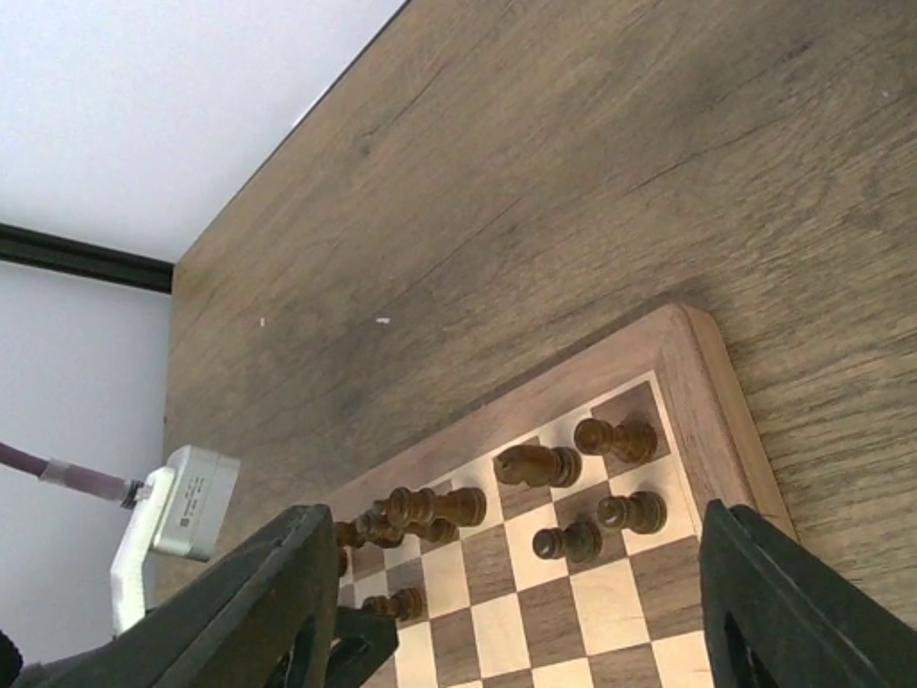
Determine the lateral and vertical displacement of the end effector required to align it with the board near column 528, row 638 in the end effector's frame. Roughly is fine. Reply in plain English.
The in-plane displacement between the gripper axis and the board near column 528, row 638 amounts to 1cm to the right and 18cm down.
The dark pawn near column 578, row 544 left of the gripper?
no
how far ahead of the gripper tips is the board near column 528, row 638 along its axis
Roughly is fine. Reply in plain English.
In the pointing direction, the distance still to close between the jaws and the board near column 528, row 638 is 13cm.
